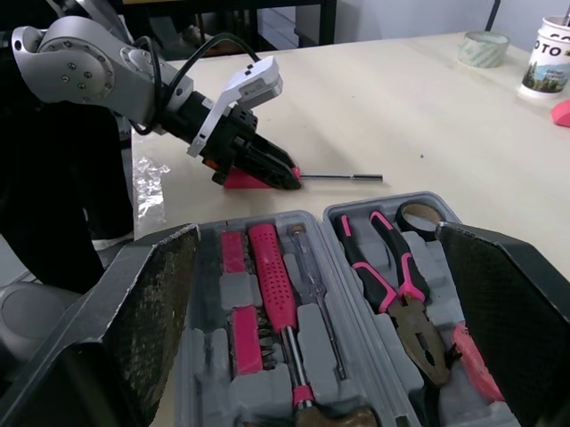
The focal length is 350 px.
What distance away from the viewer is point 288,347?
8.85 inches

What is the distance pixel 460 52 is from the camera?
0.657m

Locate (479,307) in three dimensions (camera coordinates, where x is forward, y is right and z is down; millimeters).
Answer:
(81, 46, 22)

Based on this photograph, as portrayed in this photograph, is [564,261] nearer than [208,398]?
No

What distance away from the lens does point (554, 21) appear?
50.0 cm

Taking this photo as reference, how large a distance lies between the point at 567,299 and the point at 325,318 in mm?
193

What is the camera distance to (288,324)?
235 mm

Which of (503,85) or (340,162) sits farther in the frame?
(503,85)

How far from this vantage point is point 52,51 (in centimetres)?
25.7

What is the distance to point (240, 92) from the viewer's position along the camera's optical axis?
301 millimetres

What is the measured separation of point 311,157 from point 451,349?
0.255 meters

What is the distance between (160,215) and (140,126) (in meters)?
0.088

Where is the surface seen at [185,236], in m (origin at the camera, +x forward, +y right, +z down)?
(0.088, -0.025, 0.006)

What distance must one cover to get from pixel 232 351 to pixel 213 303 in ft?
0.136

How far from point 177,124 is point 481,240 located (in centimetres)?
29.2

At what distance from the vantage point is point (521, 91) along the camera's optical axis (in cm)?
56.3

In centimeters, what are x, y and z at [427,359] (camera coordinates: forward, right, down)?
(22.3, 9.3, 9.4)

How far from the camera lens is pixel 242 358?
0.217 m

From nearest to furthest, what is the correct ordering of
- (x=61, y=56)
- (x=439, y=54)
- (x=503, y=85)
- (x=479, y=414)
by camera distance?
(x=479, y=414) → (x=61, y=56) → (x=503, y=85) → (x=439, y=54)

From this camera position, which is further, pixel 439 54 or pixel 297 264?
pixel 439 54

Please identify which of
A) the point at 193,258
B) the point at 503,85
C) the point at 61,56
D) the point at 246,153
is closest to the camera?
the point at 193,258

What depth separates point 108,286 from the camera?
63mm

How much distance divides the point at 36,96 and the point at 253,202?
0.203 meters
